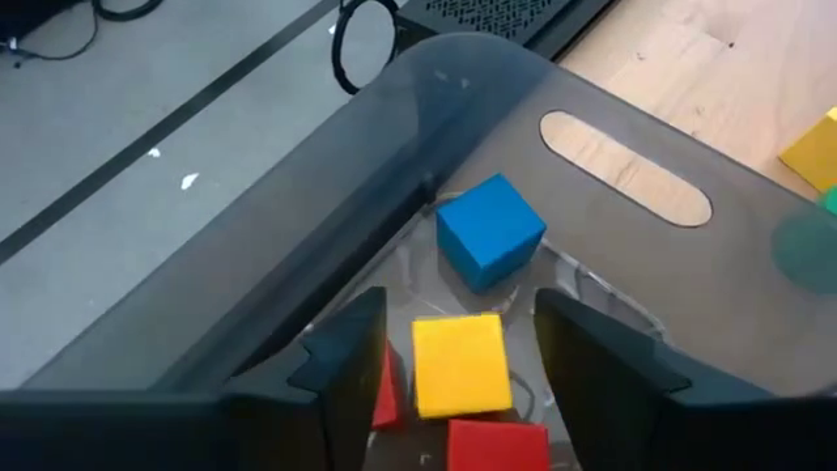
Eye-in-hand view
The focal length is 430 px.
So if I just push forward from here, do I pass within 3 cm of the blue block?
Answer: yep
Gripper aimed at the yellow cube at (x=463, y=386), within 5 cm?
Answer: yep
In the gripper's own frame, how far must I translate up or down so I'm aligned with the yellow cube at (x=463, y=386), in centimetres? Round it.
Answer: 3 cm down
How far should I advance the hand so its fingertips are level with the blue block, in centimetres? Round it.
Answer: 5 cm
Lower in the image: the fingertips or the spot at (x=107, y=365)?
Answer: the spot at (x=107, y=365)
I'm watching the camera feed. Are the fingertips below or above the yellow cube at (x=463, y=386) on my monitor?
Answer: above
